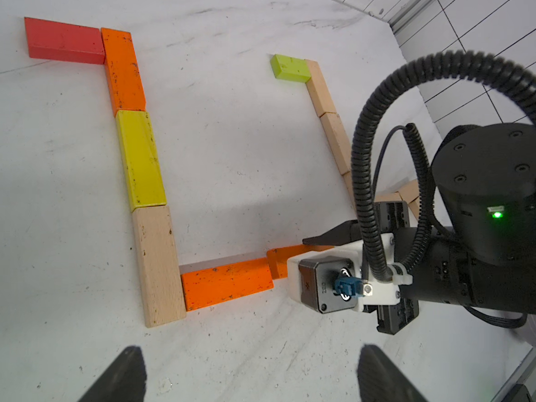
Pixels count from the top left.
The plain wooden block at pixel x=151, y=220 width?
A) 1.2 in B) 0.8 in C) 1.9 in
A
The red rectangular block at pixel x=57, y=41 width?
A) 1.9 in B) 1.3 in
B
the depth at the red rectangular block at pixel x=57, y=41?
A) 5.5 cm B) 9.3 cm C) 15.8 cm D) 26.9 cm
D
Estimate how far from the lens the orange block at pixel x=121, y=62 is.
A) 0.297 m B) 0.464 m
A
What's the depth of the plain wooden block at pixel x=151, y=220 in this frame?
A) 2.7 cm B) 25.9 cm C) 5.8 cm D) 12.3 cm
B
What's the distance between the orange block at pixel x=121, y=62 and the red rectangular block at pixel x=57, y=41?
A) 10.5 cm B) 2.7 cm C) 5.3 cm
C
